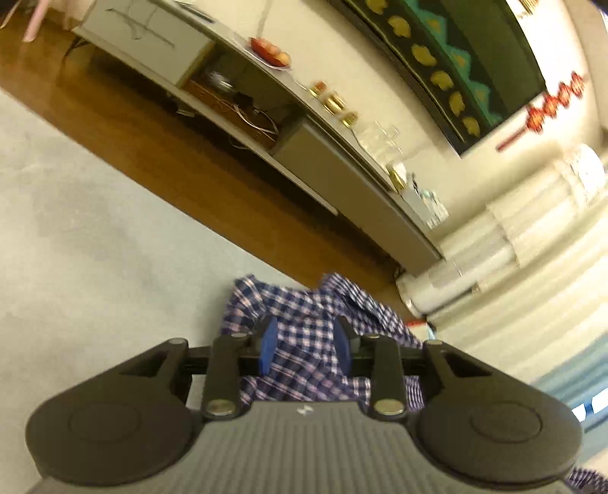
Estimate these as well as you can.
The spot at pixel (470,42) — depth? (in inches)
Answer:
33.5 in
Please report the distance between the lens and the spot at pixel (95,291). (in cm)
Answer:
12.9 cm
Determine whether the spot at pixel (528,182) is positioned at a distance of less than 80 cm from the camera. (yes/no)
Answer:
no
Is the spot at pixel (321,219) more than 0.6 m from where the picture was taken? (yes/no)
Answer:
yes
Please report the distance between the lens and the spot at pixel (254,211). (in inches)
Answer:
44.0 in
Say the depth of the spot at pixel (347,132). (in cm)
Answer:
120.6 cm
